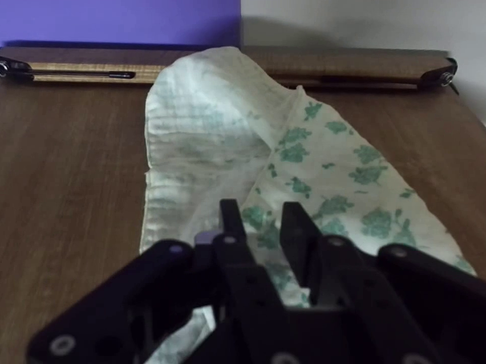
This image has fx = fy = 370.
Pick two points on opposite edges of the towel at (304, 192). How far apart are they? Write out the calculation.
Actual size ≈ 19.1 cm
Edge pixels: (145, 133), (459, 250)
Apparent size = √((459 − 145)² + (250 − 133)²) = 335 px
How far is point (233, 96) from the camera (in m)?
0.237
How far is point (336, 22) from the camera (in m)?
0.333
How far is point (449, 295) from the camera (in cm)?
10.3
